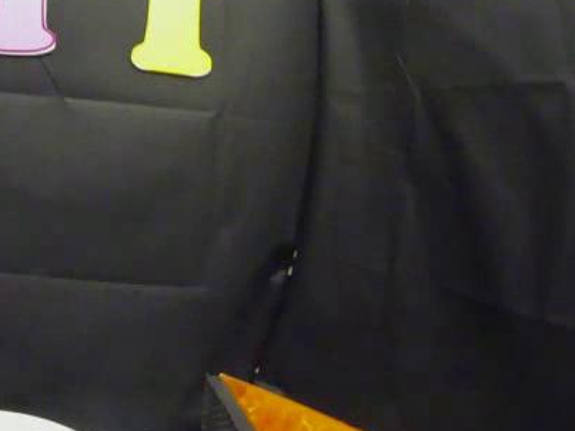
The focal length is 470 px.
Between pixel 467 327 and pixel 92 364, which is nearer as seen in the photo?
pixel 467 327

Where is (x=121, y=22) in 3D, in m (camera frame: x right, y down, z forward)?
(-0.296, -0.437, 0.802)

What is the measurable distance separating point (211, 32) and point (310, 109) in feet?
0.92

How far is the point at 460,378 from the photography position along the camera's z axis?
687 millimetres

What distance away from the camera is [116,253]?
83.2 centimetres

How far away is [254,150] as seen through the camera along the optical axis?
952 mm

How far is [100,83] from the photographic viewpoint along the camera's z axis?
79.1 cm

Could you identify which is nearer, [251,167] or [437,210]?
[437,210]

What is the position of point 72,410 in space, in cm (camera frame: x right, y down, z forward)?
(-41.2, 48.4, 83.3)

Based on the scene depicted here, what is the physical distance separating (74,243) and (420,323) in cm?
64.4

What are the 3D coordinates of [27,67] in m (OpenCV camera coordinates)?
(-0.460, -0.321, 0.725)

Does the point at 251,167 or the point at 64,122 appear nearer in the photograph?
the point at 64,122

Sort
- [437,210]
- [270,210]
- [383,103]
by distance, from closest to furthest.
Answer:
[437,210] → [383,103] → [270,210]

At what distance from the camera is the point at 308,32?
38.77 inches

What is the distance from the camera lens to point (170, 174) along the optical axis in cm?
86.3

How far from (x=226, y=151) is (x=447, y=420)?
2.325 feet

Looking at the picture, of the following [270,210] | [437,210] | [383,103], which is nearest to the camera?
[437,210]

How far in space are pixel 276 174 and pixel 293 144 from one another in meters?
0.08

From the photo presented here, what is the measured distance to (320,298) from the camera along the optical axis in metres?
0.96

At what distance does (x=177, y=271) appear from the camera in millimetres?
898

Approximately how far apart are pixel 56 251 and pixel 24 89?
0.36 meters

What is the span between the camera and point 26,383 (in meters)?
0.78

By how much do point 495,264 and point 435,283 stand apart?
0.396 ft
